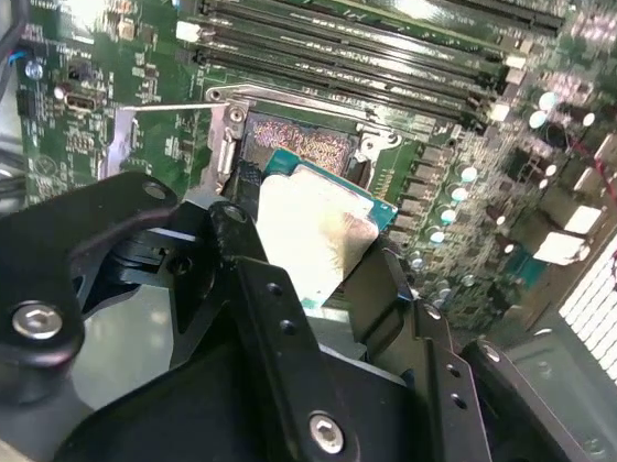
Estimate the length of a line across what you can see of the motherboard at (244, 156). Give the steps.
True span ≈ 29.3 cm
Endpoints: (28, 156), (573, 156)
Span in the image = 573 - 28 = 545 px
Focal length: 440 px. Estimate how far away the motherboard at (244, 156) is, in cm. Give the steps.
Distance = focal length * true span / span in the image = 440 * 29.3 / 545 = 23.7 cm
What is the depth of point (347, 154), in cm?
23.0
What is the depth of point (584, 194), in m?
0.228
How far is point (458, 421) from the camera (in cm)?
7.8
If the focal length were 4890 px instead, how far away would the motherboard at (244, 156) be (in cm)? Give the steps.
Distance = focal length * true span / span in the image = 4890 * 29.3 / 545 = 262.9 cm
